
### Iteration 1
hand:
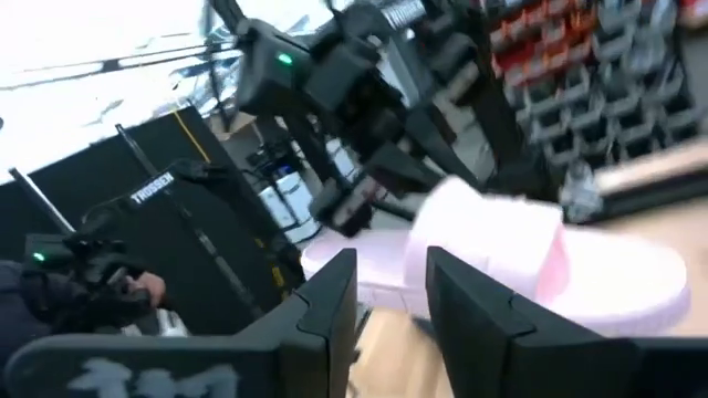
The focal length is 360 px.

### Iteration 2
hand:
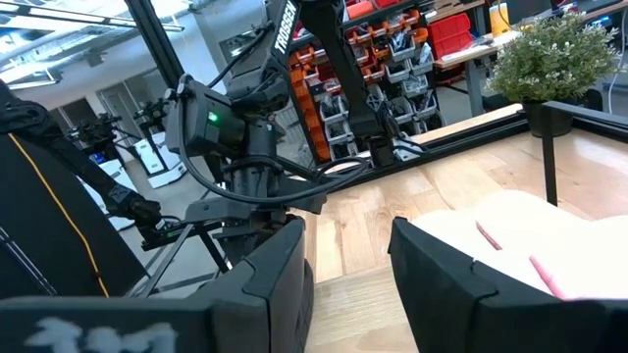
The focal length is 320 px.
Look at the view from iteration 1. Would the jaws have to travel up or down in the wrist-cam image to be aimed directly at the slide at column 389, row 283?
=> down
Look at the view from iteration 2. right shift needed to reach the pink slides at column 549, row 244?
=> Yes.
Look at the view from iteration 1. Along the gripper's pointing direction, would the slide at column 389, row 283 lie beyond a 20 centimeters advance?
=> No.
